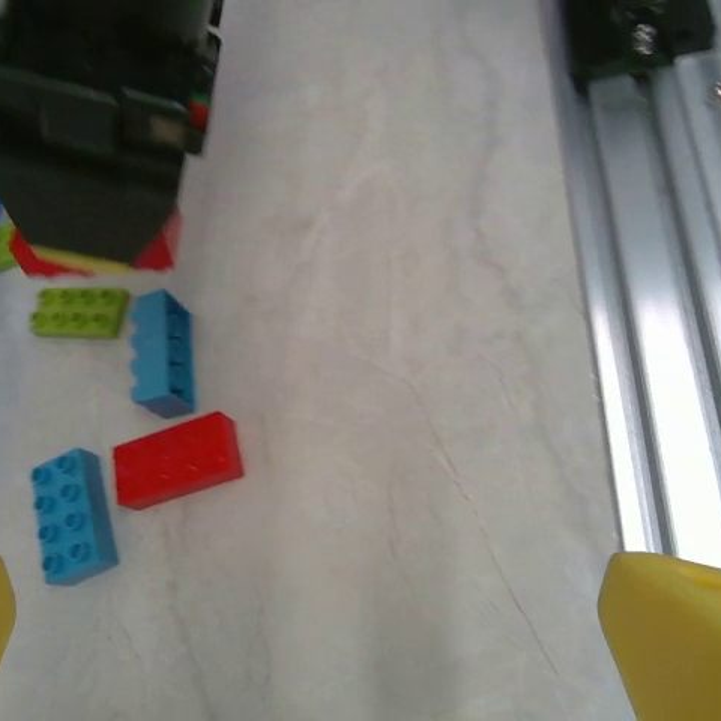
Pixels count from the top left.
### Which image half, left or right, should the arm drop a lid in so it is on the other side from the blue brick at <74, 514>?
Right

### If x were measured rightward from the left edge, which of the blue brick at <74, 514> and the image centre would have the higher x, the object or the centre?
The centre

